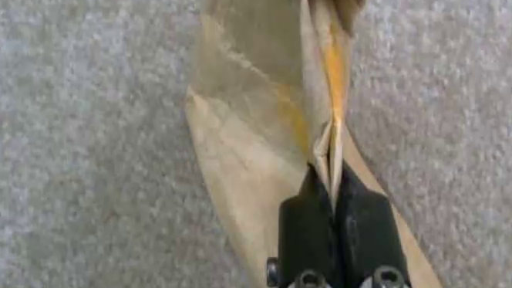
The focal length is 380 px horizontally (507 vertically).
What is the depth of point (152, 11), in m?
0.15
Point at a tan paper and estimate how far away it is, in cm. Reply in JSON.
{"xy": [255, 16], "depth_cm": 11.9}
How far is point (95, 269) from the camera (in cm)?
12.3
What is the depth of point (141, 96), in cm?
14.0
